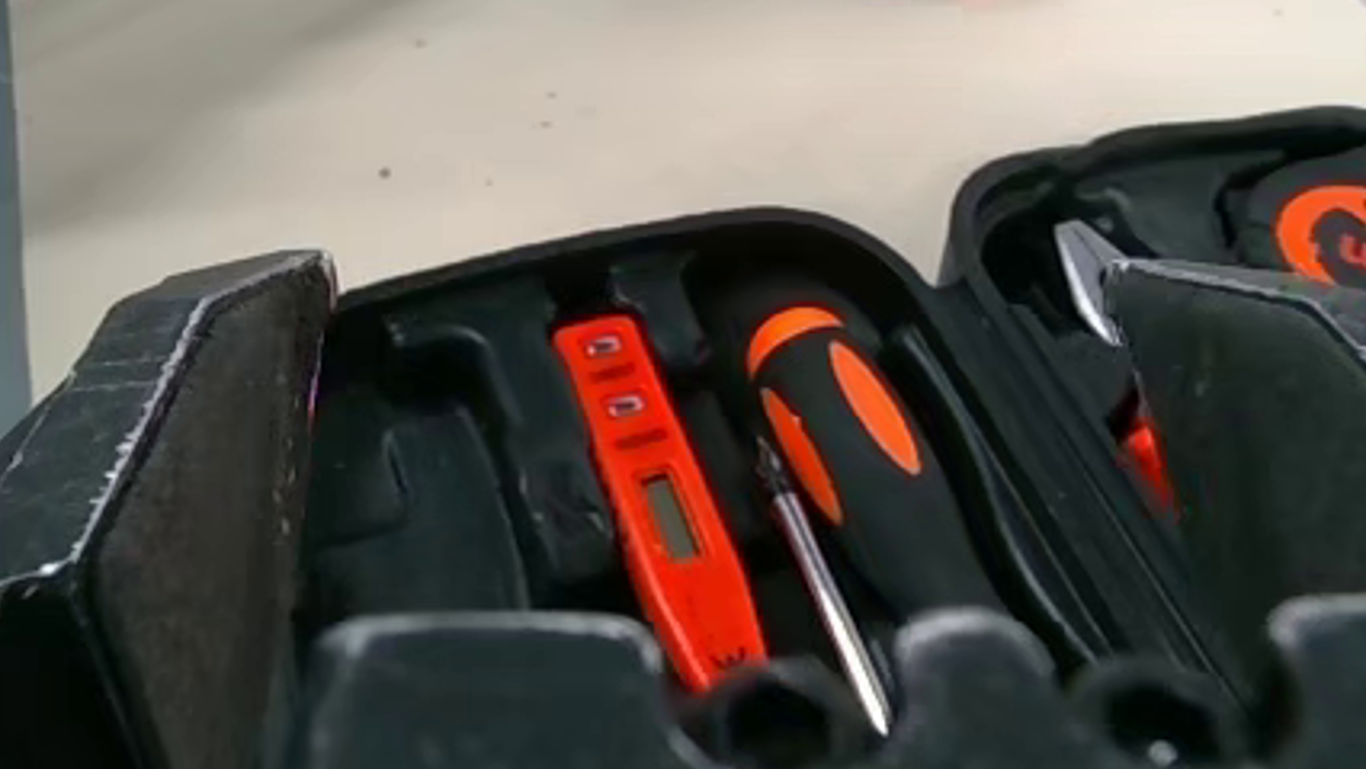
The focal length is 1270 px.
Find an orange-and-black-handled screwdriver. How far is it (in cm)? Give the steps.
Position in the image: (857, 453)
Opposite edges: (795, 483), (916, 424)
Size in the image = sqrt((916 - 795)^2 + (483 - 424)^2) = 135 px
Physical size: about 2.5 cm
Distance from the camera = focal length * physical size / size in the image = 1270 * 2.5 / 135 = 23.5 cm
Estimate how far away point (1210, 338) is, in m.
0.086
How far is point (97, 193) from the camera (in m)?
0.285
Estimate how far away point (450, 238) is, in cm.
28.1
